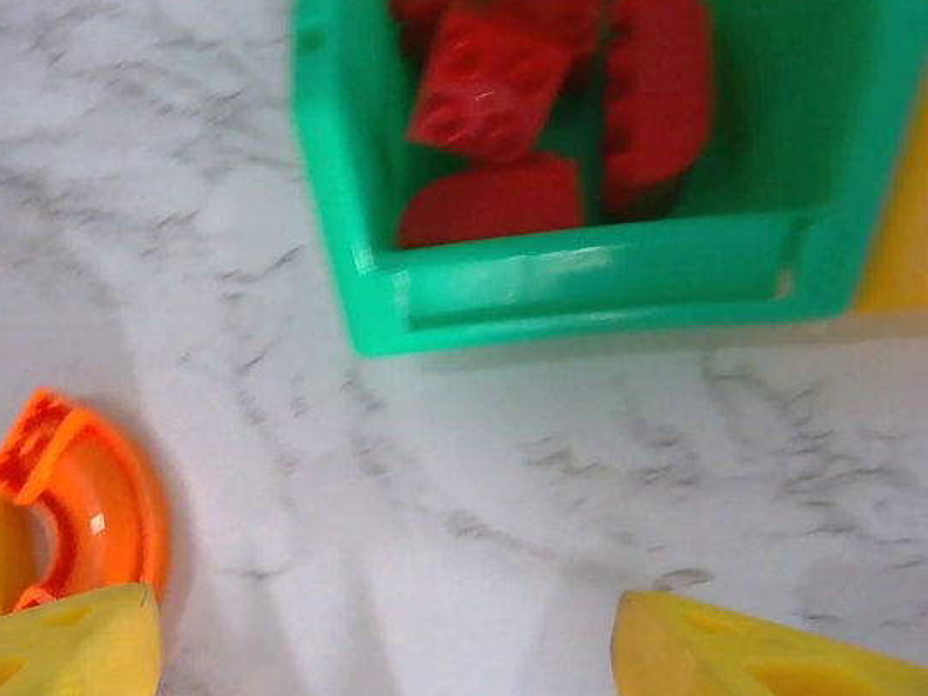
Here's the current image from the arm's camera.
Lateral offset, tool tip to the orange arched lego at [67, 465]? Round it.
10 centimeters left.
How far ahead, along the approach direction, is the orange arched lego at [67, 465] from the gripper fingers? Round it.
10 centimeters.
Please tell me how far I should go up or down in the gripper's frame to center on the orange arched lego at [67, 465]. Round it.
4 centimeters down.
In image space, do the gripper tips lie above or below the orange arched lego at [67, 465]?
Below.
